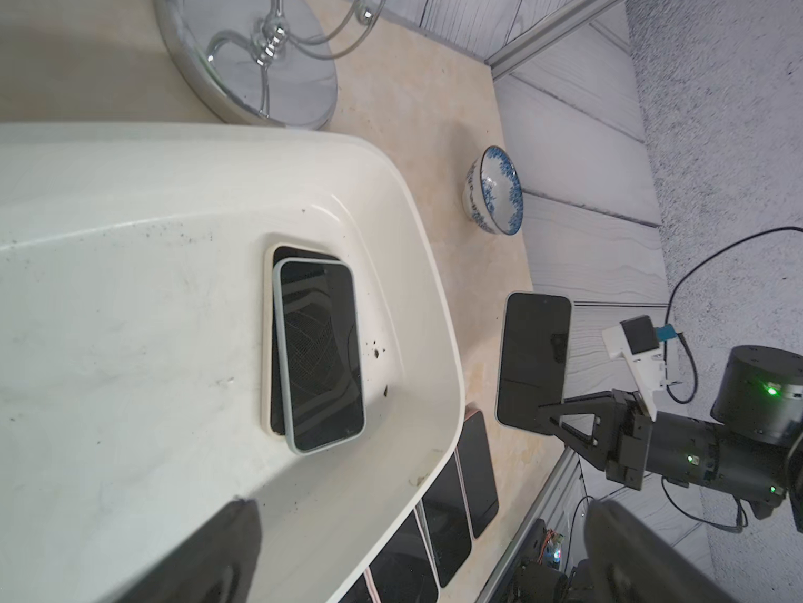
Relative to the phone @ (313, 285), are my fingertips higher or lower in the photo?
Lower

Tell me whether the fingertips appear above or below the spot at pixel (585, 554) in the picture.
Above

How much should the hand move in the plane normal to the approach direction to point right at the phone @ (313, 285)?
Left: 8.2 centimeters / down: 3.5 centimeters

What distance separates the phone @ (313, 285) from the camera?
Around 30.4 centimeters

